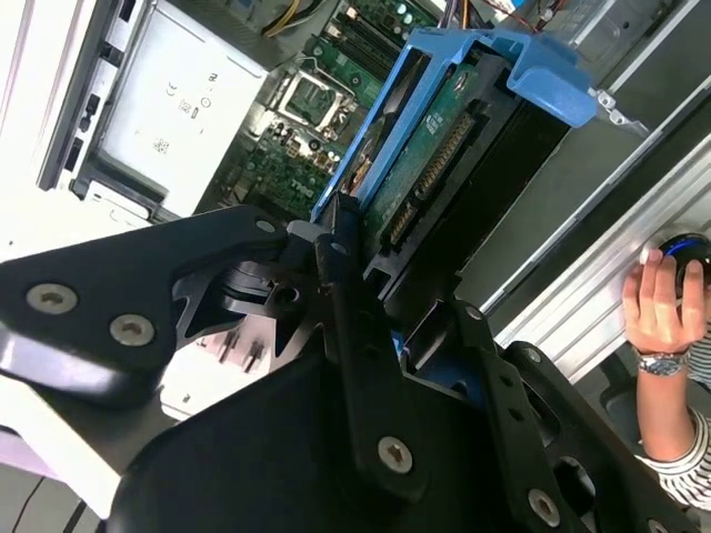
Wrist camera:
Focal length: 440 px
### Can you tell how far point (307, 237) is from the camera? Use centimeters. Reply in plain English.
Point (307, 237) is at a depth of 12.7 centimeters.

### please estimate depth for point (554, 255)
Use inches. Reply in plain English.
The depth of point (554, 255) is 13.1 inches.

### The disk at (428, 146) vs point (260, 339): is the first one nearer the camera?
Yes

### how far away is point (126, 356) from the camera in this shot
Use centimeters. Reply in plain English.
Looking through the camera, point (126, 356) is about 6.4 centimeters away.

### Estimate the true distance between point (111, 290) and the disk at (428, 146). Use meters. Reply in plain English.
The direct distance between point (111, 290) and the disk at (428, 146) works out to 0.090 meters.

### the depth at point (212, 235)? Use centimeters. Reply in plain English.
Measured from the camera, point (212, 235) is 10.0 centimeters away.

